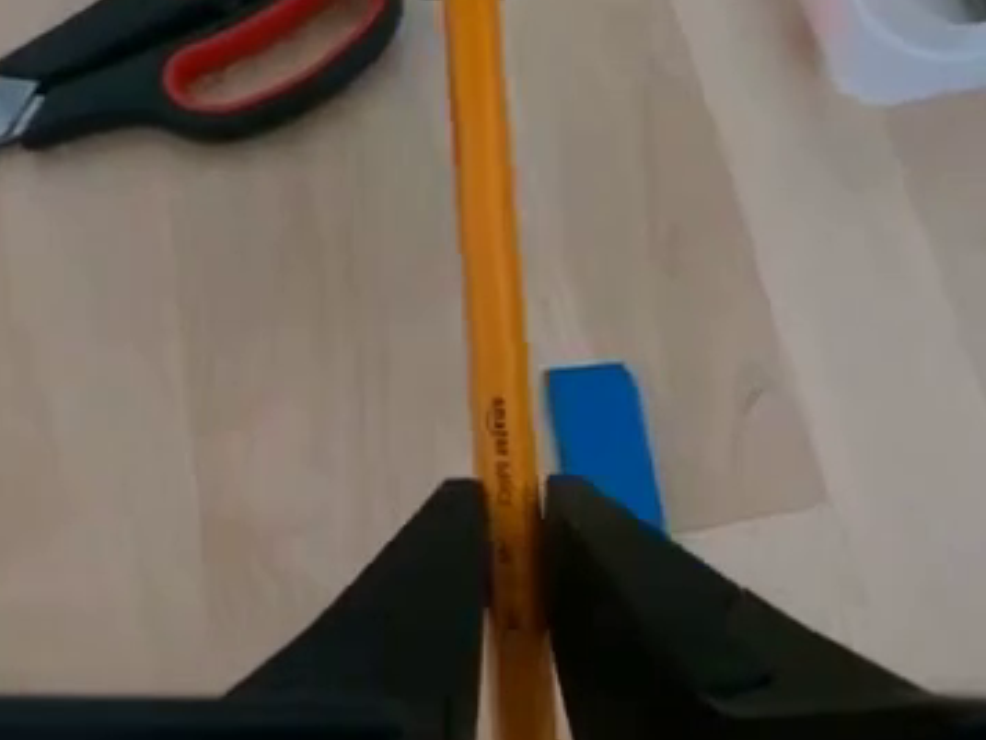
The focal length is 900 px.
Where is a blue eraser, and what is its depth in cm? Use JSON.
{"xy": [597, 434], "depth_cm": 20.2}
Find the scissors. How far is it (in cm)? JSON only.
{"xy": [106, 75], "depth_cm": 22.0}
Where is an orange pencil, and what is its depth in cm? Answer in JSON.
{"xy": [506, 459], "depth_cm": 10.2}
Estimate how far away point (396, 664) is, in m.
0.062
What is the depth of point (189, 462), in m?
0.199
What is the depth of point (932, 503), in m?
0.205
